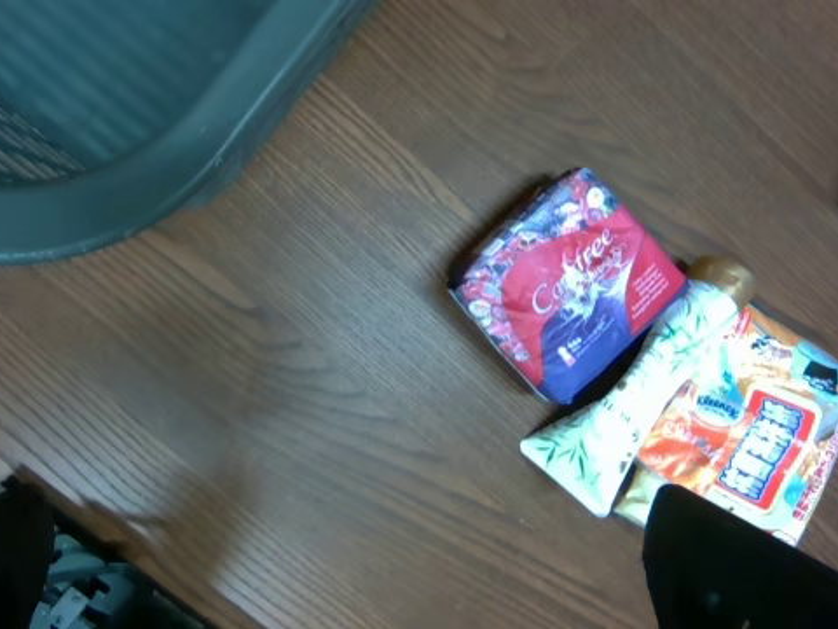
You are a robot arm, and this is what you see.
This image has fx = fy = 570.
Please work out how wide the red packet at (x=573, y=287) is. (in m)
0.130 metres
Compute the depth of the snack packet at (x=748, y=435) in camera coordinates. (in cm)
42.6 centimetres
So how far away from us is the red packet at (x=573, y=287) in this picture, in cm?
38.3 centimetres
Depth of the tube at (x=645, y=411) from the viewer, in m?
0.406 metres
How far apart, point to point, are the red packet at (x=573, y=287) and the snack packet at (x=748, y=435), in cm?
19.2 centimetres
